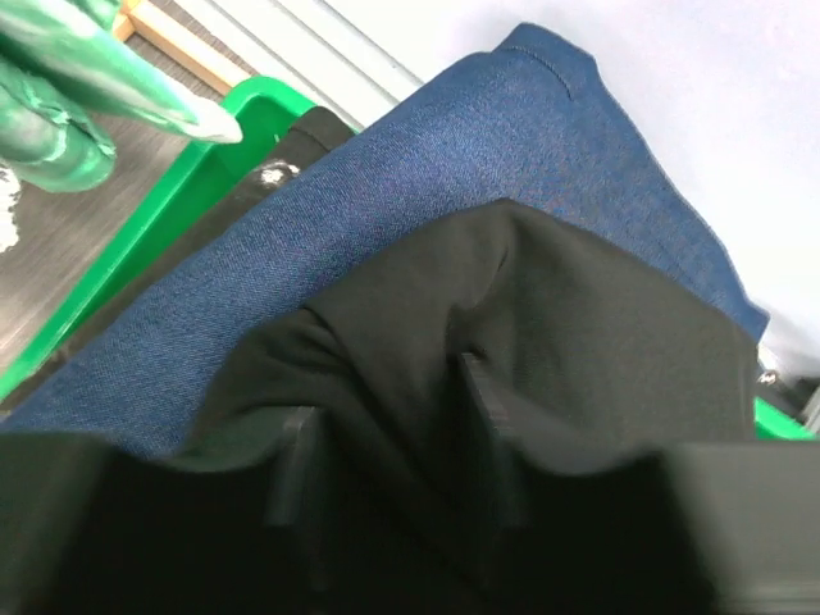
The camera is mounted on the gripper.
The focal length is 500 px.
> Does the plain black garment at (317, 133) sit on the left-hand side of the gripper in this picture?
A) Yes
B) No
A) Yes
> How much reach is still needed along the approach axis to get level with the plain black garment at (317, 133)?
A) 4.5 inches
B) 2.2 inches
A) 4.5 inches
